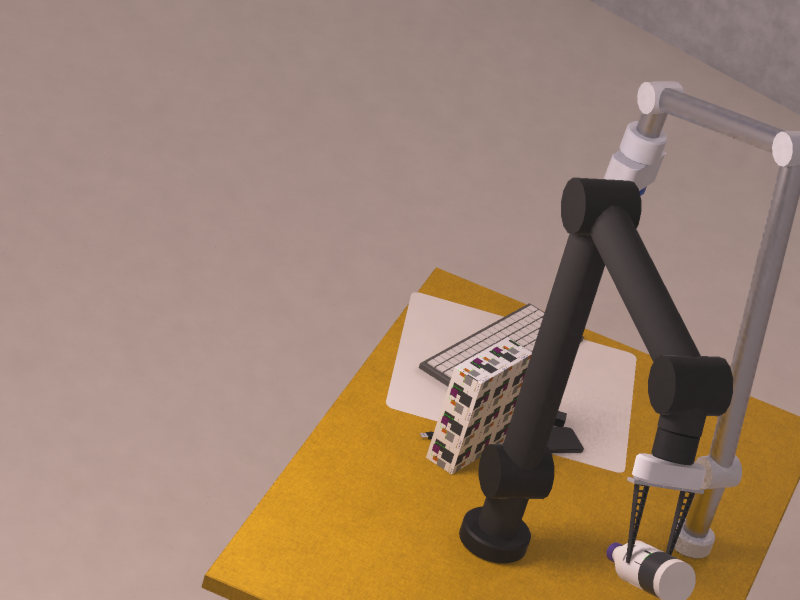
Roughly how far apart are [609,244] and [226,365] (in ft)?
7.75

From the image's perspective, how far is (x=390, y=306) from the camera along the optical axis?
7.24m

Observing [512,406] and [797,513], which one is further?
[797,513]

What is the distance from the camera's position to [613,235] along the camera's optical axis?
461.5cm

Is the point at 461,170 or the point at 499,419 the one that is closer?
the point at 499,419

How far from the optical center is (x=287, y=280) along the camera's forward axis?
7.22 meters

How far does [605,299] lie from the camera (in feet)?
24.69

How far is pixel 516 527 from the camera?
497.5cm

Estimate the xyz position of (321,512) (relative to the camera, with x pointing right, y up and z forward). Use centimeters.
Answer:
(-13.0, -35.2, 496.9)

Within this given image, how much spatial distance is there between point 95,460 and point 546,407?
1.82m

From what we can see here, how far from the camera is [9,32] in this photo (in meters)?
7.90

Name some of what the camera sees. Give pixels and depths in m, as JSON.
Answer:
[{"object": "box", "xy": [478, 405], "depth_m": 5.094}]

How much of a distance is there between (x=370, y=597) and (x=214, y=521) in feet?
5.16

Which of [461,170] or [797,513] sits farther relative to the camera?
[461,170]

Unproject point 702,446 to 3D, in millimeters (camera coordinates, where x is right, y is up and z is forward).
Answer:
(547, -265, 5432)

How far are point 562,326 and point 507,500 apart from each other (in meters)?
0.34

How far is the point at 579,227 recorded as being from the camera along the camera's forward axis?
4647 millimetres

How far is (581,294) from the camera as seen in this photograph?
186.27 inches
